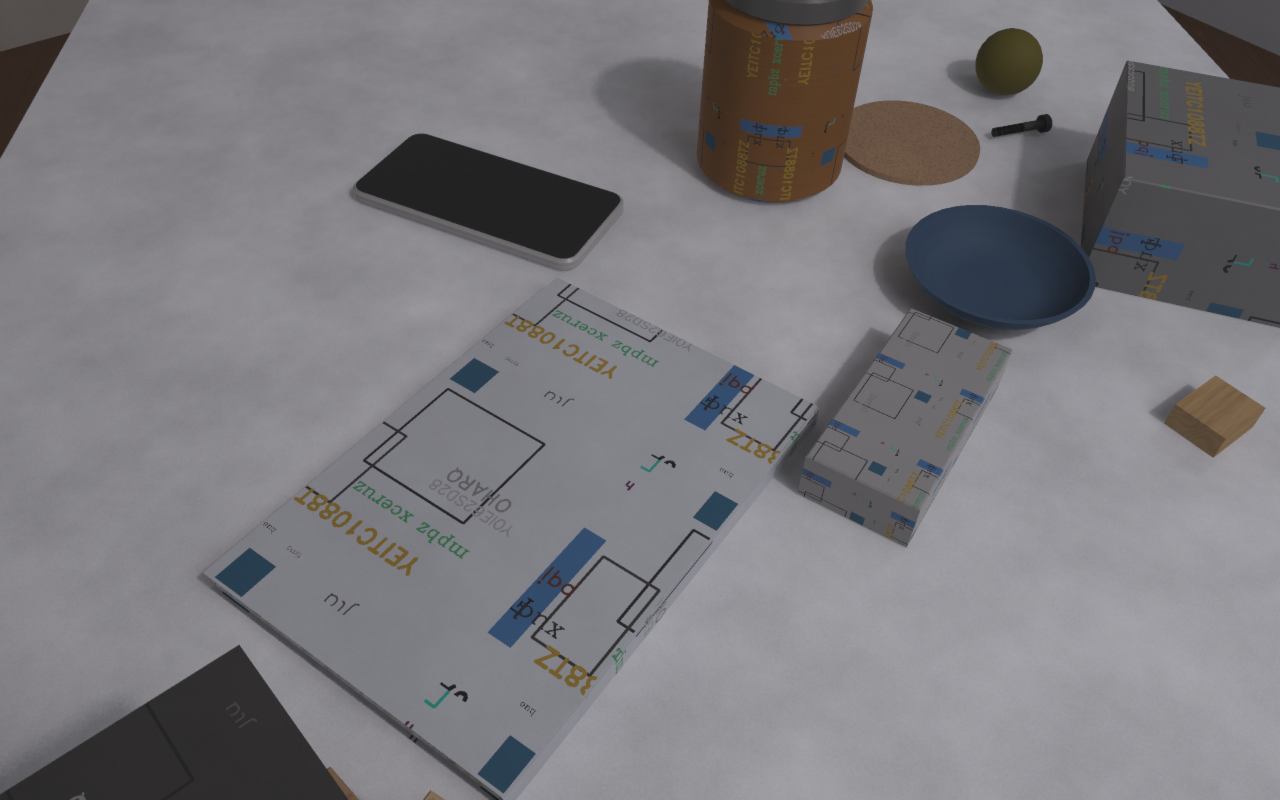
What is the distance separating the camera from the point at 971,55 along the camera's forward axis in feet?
2.451

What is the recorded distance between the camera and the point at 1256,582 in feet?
1.454

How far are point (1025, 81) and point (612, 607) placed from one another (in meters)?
0.480

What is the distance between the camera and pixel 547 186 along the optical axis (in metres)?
0.610

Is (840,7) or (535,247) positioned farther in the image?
(535,247)

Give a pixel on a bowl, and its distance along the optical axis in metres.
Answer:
[999, 267], 0.577 metres

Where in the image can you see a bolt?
(1038, 124)

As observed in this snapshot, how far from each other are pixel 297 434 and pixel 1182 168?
45.8cm

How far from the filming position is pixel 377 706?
1.283 ft

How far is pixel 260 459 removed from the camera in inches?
18.65

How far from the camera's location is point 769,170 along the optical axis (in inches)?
23.44

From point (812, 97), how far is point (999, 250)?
0.445 ft

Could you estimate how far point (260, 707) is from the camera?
0.227 metres

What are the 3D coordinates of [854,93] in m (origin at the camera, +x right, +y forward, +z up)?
(0.120, 0.587, 0.172)

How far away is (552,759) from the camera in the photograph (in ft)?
1.250

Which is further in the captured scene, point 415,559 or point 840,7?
point 840,7

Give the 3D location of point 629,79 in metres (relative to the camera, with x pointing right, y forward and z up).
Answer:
(-0.007, 0.711, 0.218)

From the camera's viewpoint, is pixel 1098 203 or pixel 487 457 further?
pixel 1098 203

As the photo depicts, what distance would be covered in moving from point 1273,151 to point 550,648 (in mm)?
453
